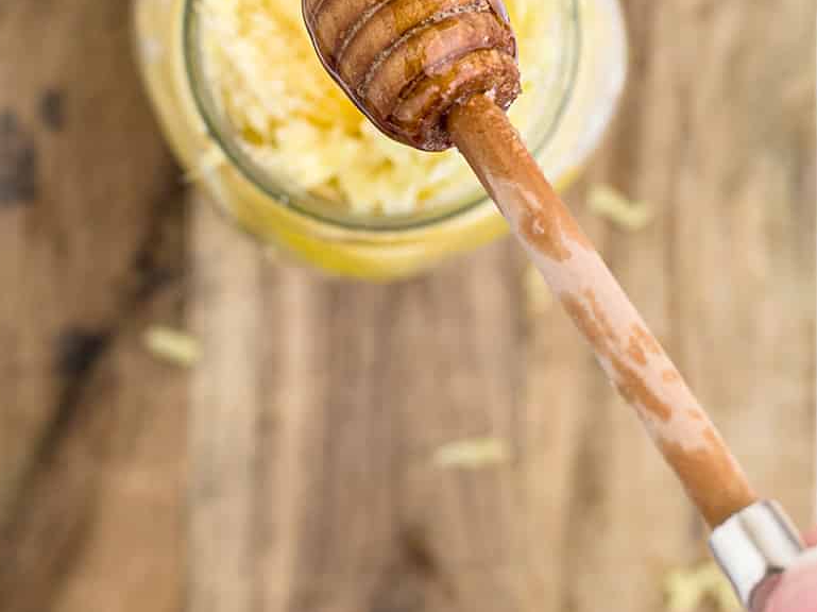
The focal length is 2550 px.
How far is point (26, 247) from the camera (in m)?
0.508
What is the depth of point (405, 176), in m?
0.433
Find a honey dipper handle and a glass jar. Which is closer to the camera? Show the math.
Honey dipper handle: pixel (600, 310), depth: about 37.7 cm
Glass jar: pixel (275, 71), depth: about 43.5 cm
Depths: 37.7 < 43.5
Closer to the camera: honey dipper handle
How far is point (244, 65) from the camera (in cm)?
43.5
